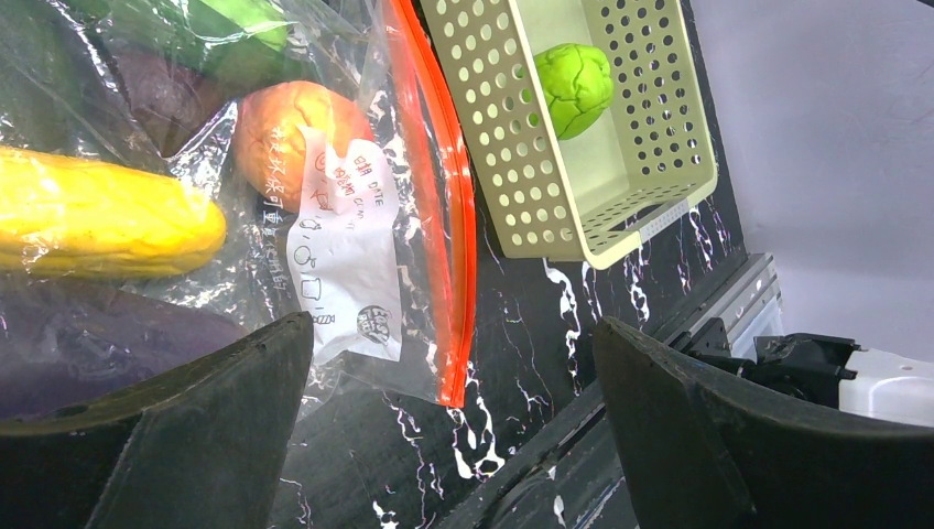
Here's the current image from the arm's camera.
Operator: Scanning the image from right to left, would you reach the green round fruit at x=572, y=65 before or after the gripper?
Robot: before
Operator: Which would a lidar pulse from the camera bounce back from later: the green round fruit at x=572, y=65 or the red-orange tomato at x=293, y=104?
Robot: the green round fruit
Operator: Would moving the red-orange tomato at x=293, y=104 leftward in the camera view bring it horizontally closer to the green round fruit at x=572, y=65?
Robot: no
